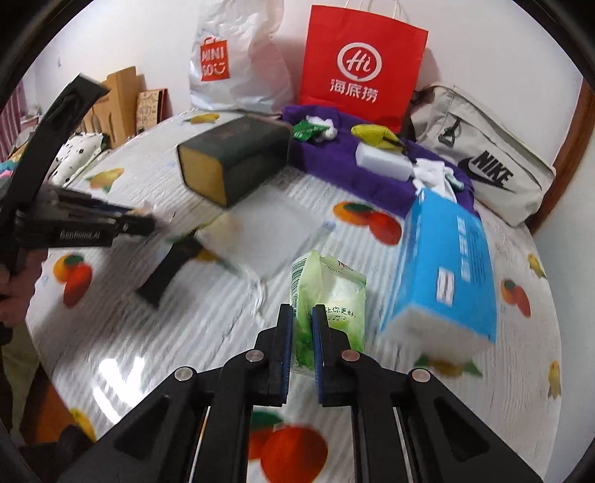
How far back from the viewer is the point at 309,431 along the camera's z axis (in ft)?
0.38

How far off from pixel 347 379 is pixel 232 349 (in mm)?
105

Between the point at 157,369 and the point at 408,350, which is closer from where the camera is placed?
the point at 157,369

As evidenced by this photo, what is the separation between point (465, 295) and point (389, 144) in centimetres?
24.8

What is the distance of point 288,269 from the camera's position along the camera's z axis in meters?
0.20

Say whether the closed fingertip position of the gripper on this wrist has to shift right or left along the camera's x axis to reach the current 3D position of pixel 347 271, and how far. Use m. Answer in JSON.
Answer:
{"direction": "right", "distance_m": 0.031}

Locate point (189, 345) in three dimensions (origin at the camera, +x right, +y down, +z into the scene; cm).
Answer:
(-8.1, 6.6, 14.1)

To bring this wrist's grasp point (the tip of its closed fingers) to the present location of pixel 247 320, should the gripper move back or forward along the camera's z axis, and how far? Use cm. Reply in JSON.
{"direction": "forward", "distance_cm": 3.1}

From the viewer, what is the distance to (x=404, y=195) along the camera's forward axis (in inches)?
9.60

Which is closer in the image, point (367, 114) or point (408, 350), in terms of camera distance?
point (408, 350)

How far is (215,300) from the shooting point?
0.547 feet

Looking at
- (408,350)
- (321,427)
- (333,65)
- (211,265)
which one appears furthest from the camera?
(333,65)

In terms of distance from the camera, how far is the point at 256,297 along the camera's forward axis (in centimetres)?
17.4

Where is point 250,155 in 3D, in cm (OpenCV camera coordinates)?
(-5.2, -9.8, 21.3)

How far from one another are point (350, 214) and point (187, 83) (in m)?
0.74

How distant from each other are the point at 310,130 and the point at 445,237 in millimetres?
265

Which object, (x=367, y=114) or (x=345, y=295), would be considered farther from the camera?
(x=367, y=114)

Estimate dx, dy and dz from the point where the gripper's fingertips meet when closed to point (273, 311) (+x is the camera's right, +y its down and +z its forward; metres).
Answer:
(-0.023, 0.008, 0.039)

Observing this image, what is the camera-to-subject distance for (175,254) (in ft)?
0.61

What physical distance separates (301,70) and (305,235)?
17.64 inches

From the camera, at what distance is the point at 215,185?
0.696ft

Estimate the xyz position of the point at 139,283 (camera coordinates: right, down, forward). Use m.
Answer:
(-0.142, 0.026, 0.161)

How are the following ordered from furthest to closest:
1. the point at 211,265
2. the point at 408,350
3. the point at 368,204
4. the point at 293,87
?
1. the point at 293,87
2. the point at 368,204
3. the point at 211,265
4. the point at 408,350

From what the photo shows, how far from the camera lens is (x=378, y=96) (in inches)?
13.86

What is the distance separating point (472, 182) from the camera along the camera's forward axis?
0.34 meters

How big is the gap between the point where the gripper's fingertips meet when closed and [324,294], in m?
0.02

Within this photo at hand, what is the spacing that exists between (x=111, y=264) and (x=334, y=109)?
17.86 inches
